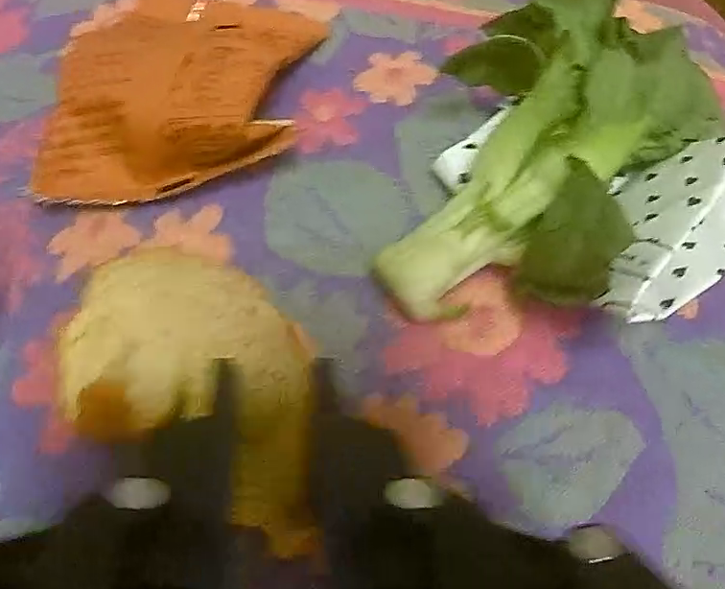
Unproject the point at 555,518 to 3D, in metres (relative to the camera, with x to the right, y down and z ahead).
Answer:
(0.042, 0.048, 0.116)

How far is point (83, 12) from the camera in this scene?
223 millimetres

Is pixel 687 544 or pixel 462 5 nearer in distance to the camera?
pixel 687 544

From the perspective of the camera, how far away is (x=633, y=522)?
0.375ft

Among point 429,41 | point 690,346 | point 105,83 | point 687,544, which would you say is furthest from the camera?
point 429,41

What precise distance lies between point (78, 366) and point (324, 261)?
0.218ft

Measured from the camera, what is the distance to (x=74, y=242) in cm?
15.7

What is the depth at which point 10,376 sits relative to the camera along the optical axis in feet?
0.446

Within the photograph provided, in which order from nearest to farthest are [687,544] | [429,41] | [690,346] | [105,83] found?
1. [687,544]
2. [690,346]
3. [105,83]
4. [429,41]

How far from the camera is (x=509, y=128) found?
13.6 centimetres

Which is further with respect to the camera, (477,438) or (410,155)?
(410,155)

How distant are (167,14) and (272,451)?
158 millimetres

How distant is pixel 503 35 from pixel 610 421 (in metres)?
0.099

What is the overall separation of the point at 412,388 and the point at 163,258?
0.064 m

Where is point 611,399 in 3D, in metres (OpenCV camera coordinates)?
(0.059, 0.025, 0.129)

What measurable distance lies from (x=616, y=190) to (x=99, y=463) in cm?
13.8

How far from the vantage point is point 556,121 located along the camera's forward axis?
0.132 meters

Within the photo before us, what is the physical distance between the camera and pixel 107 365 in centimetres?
11.4

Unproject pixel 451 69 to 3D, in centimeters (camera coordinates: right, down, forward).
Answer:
(2.6, -6.0, 15.2)

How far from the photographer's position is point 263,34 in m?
0.172

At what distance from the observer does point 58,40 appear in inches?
8.42

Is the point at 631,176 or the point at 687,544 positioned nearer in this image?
the point at 687,544
